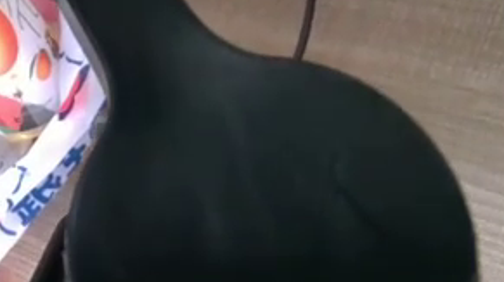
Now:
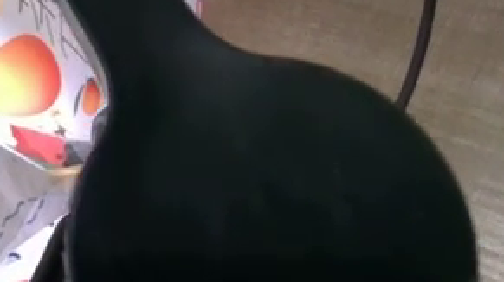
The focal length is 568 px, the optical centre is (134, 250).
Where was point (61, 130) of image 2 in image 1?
[19, 93]
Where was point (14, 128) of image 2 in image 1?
out of view
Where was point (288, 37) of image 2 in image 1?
[206, 18]
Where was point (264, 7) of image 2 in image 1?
out of view
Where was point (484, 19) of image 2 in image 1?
[357, 0]
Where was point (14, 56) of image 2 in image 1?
out of view
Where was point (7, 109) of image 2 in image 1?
out of view
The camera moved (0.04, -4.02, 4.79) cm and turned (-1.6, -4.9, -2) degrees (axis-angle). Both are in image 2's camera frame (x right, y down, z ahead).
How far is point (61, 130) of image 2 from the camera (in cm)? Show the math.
In image 1: (19, 93)
Lens distortion: small
With the camera's turn undone = (19, 93) rotated by (1.6, 4.9, 2) degrees = (74, 75)
Disparity in y = 75 - 130 = -55 px
Pixels from centre = 75 - 250 = -175 px
Depth = (focal length * move down - pixels from centre * move ahead) / disparity = (568 * (-4.02) - (-175) * 4.79) / (-55) = (-2283.36 - (-838.25)) / (-55) = -1445.11 / (-55) = 26.3 cm
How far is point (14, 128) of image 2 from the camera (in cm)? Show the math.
In image 1: out of view, so can't triangulate
Depth ~ 25.5 cm
